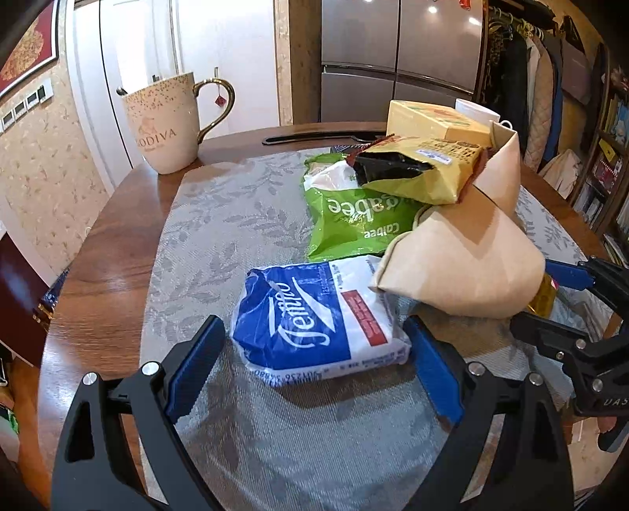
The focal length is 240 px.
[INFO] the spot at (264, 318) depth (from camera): 9.1 cm.
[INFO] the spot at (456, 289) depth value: 8.5 cm.
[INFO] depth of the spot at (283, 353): 8.1 cm.
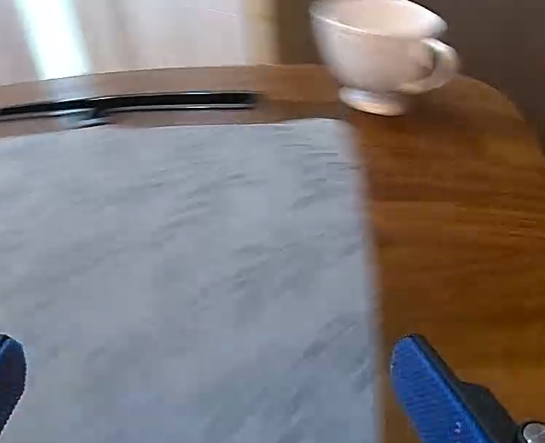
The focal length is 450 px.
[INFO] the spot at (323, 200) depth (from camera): 26.3 cm.
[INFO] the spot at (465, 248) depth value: 23.5 cm.
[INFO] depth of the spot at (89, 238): 24.8 cm.
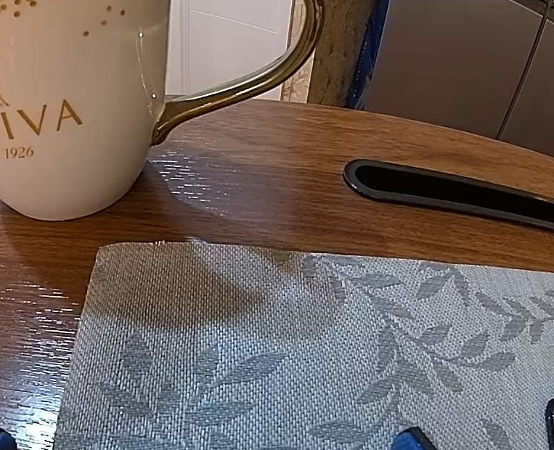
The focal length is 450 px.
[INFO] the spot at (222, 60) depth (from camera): 124.4 cm.
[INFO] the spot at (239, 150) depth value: 19.4 cm.
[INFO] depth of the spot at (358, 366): 12.3 cm.
